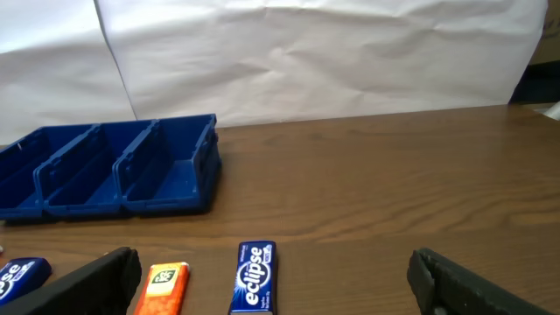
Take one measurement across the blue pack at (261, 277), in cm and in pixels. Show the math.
Actual span ≈ 3.7 cm
Edge pixels: (235, 277), (276, 277)
Span in pixels = 276 - 235 = 41 px
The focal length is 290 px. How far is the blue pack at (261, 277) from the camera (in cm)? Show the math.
Depth = focal length × actual span / span in pixels = 290 × 3.7 / 41 = 26.2 cm
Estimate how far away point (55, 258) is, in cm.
32.9
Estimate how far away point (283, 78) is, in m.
0.563
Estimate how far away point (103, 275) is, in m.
0.077
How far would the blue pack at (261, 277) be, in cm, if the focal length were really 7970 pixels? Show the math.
Depth = focal length × actual span / span in pixels = 7970 × 3.7 / 41 = 719.2 cm
